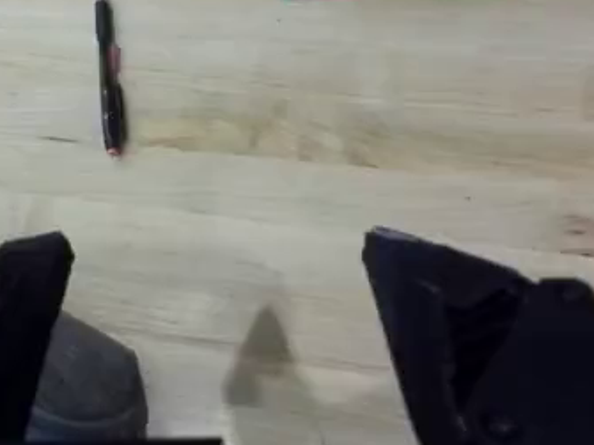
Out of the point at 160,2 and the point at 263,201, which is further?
the point at 160,2

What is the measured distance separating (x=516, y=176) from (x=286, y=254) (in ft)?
0.52

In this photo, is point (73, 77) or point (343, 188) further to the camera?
point (73, 77)

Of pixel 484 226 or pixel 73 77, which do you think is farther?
pixel 73 77

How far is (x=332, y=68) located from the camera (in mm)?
472

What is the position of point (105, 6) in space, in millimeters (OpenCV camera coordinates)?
(-150, -170, 491)

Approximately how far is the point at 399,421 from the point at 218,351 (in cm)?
11.9

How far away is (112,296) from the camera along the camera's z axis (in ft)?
1.44

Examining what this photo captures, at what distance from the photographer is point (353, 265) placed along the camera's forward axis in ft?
1.43

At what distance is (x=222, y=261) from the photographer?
1.445ft

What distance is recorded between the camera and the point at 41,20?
50.1 cm

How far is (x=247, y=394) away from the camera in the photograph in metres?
0.42

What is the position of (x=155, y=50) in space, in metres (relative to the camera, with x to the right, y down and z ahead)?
(-0.109, -0.133, 0.486)

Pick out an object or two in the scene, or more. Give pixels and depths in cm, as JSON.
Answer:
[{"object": "black pen", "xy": [110, 75], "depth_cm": 47.5}, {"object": "bag", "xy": [89, 389], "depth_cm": 36.9}]

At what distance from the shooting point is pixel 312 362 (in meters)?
0.42

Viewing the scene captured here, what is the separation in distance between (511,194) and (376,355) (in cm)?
13.6

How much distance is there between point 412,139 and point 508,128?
6.2 centimetres

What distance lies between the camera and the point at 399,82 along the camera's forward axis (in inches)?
18.33
